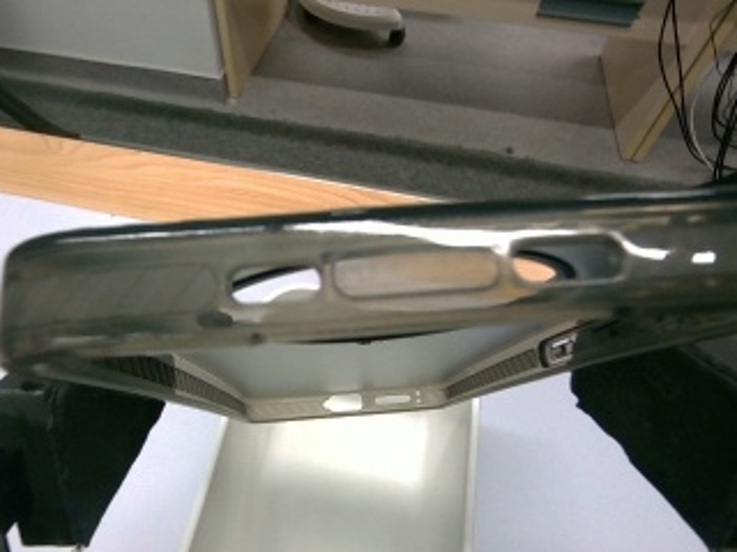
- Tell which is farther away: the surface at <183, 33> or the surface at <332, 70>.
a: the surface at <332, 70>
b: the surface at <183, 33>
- a
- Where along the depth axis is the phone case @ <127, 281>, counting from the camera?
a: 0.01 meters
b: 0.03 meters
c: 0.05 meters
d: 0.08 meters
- c
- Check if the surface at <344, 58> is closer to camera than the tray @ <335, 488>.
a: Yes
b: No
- b
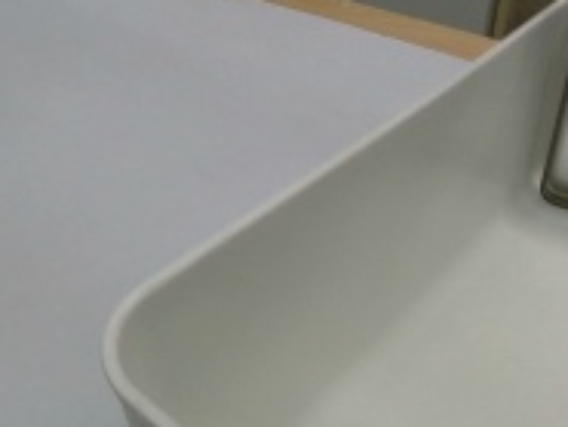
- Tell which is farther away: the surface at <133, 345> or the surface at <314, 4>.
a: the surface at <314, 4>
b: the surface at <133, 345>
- a
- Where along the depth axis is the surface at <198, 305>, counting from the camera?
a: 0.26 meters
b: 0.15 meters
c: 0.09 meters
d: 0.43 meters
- b
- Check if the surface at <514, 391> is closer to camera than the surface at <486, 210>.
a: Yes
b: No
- a
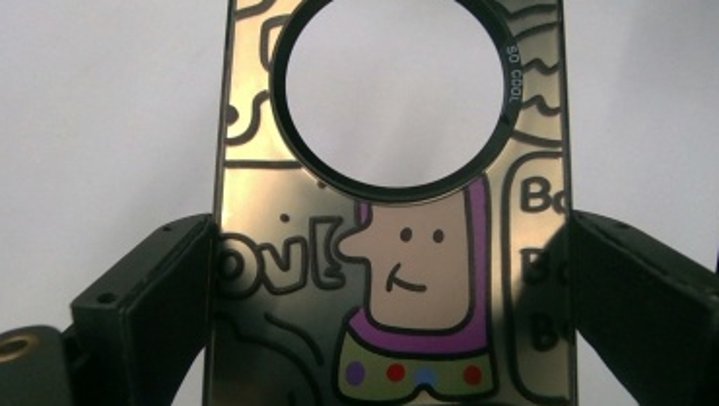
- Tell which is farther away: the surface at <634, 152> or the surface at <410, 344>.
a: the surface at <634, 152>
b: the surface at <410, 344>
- a
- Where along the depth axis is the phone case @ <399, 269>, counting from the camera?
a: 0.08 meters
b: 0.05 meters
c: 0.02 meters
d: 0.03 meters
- a
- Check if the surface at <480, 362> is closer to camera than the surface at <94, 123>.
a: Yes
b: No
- a
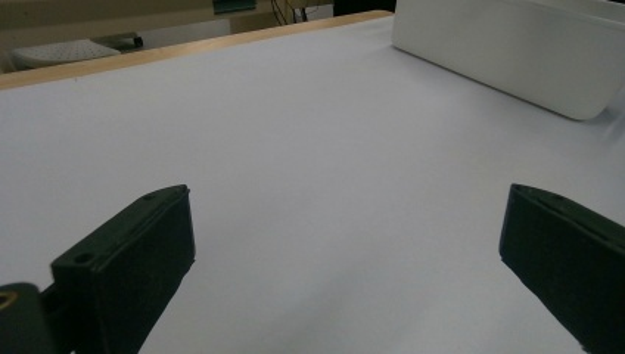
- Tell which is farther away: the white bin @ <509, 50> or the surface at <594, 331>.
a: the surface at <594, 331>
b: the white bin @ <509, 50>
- b
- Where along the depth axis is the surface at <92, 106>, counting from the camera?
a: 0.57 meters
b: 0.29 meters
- b
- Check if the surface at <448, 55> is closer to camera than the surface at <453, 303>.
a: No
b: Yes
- a
